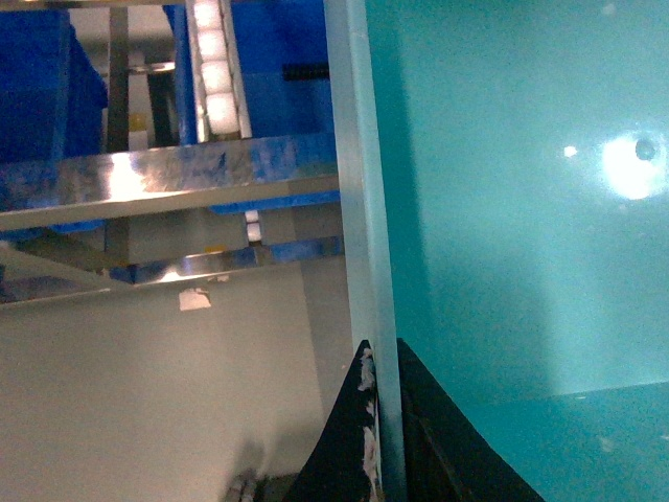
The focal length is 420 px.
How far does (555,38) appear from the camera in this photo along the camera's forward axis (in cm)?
19.5

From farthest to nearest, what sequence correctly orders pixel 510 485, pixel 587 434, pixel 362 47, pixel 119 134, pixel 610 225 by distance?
1. pixel 119 134
2. pixel 610 225
3. pixel 587 434
4. pixel 362 47
5. pixel 510 485

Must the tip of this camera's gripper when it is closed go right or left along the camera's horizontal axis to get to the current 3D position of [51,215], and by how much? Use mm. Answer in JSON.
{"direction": "left", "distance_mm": 213}

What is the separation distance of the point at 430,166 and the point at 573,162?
0.228 feet

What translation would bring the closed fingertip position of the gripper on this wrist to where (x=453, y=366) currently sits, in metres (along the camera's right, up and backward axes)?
(0.039, -0.023, -0.080)

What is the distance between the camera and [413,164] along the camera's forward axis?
0.183 m

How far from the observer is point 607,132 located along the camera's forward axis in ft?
0.645

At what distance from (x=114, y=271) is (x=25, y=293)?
152 mm

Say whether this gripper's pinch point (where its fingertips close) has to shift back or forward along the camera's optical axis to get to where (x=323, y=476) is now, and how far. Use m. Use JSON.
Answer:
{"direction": "back", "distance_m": 0.039}

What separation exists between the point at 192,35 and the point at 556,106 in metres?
0.323

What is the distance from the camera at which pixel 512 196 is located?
0.618 feet

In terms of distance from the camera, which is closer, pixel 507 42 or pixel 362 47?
pixel 362 47

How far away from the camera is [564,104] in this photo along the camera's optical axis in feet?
0.637

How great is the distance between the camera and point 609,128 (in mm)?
197

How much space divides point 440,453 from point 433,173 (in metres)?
0.138

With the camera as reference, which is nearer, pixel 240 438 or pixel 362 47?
pixel 362 47

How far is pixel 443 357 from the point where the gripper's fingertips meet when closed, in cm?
9.0

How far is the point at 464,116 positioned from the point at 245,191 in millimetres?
184

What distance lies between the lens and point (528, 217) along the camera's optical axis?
0.620ft

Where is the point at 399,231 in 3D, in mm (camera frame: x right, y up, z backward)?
(25, 12, -181)

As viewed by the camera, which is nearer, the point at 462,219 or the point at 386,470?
the point at 386,470

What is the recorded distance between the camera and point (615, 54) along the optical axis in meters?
0.199

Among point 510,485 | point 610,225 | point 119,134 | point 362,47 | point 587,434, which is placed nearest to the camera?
point 510,485

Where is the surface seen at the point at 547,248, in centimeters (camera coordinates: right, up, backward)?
(9.3, 0.5, -19.0)

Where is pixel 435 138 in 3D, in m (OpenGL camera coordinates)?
(0.041, 0.053, -0.185)

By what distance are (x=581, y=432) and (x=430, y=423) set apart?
123 mm

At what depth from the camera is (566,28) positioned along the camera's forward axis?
19.7 cm
